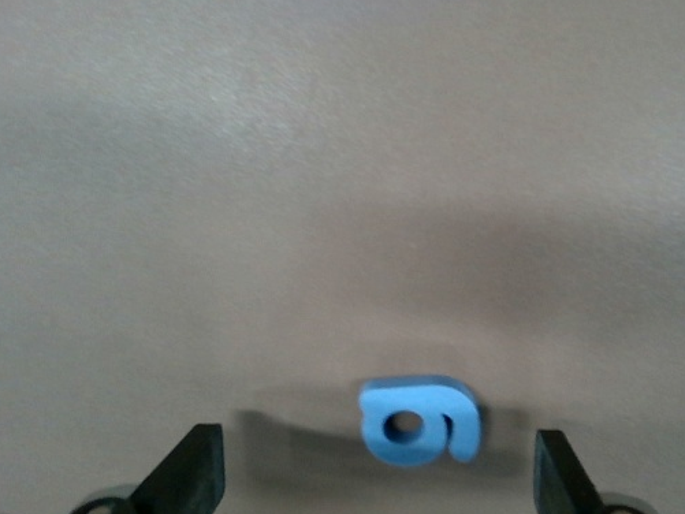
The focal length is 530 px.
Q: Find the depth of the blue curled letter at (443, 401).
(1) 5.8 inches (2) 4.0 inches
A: (1)
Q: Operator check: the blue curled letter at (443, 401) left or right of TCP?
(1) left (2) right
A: (2)
